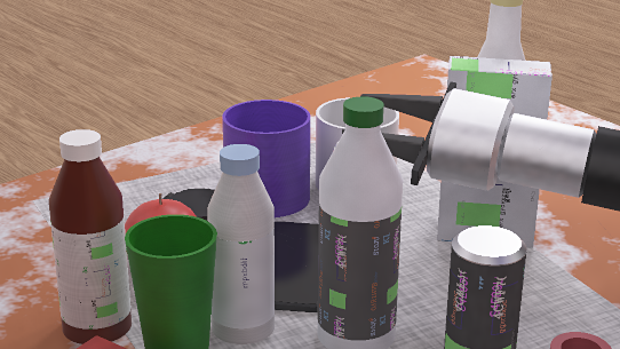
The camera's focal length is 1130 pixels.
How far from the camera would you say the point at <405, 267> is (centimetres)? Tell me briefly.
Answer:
Roughly 102.4 centimeters from the viewpoint.
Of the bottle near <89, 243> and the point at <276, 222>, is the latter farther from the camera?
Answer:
yes
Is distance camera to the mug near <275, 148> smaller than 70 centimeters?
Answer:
no
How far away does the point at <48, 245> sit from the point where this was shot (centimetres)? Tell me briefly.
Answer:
Roughly 105.7 centimeters from the viewpoint.
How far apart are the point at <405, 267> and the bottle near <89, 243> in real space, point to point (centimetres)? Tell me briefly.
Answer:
Best guess: 29.7 centimeters.
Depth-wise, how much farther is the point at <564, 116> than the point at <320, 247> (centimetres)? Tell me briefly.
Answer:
That's about 47.1 centimeters.
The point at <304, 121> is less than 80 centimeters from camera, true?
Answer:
no
